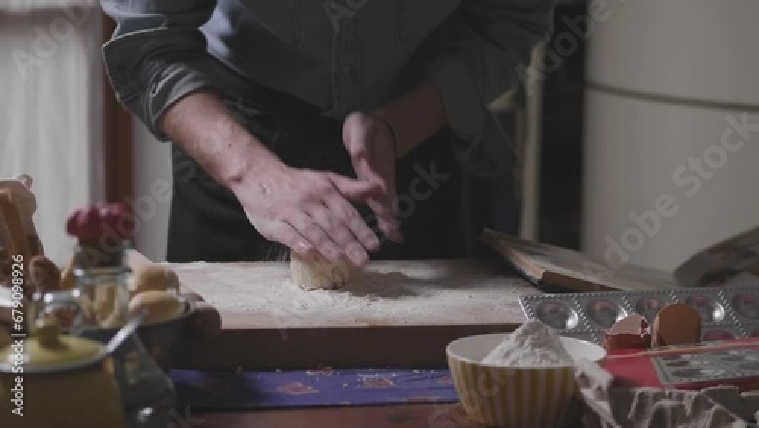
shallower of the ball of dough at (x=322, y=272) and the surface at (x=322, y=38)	The ball of dough at (x=322, y=272)
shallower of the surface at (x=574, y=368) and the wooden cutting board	The surface at (x=574, y=368)
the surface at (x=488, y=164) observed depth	353 centimetres
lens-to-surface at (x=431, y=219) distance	349 centimetres
